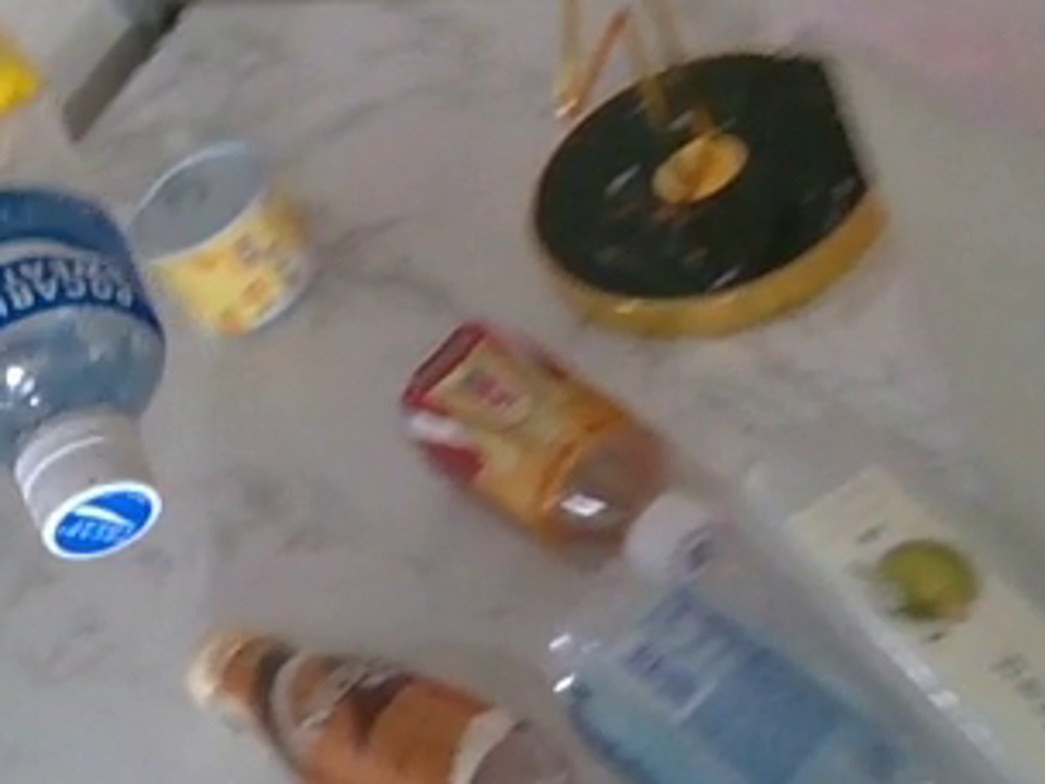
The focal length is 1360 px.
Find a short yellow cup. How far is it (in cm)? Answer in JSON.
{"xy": [225, 238], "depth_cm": 63.4}
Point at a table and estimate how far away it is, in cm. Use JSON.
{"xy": [77, 761], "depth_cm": 55.2}
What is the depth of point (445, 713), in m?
0.416
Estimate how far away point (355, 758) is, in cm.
42.1
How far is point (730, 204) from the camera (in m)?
0.553
